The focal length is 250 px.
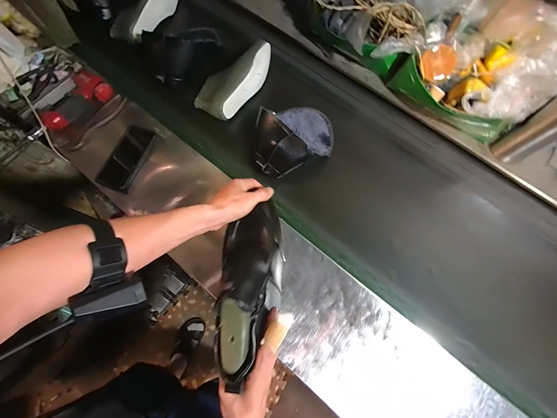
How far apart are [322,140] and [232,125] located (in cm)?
25.7

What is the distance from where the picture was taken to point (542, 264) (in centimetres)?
69.4

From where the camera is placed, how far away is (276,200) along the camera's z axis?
0.637 m

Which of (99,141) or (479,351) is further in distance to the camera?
(99,141)

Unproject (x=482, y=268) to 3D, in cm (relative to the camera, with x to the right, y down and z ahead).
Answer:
(60.0, 17.4, 74.3)

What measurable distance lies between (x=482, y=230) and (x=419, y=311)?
36.7 cm

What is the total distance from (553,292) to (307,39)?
1.032 meters

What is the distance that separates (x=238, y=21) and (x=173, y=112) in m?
0.450

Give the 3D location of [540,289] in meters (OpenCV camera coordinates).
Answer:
(0.733, 0.225, 0.706)

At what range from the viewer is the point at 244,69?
2.191 feet

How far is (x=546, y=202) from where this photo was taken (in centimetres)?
64.2

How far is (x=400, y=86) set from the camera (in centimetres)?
69.7

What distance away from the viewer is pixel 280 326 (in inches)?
14.59

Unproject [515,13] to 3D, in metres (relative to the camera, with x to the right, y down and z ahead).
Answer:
(0.549, -0.454, 0.584)

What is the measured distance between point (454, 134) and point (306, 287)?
0.593m

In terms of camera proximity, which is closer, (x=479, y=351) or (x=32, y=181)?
(x=479, y=351)

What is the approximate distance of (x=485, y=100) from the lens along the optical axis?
1.908ft

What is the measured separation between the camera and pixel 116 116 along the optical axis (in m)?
0.692

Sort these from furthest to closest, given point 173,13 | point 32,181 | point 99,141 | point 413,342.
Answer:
point 32,181, point 173,13, point 99,141, point 413,342

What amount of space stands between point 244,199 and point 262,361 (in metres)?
0.245

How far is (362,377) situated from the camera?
1.652 feet

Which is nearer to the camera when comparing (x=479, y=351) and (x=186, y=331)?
(x=479, y=351)

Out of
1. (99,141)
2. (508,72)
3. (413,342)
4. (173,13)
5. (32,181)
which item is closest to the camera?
(413,342)
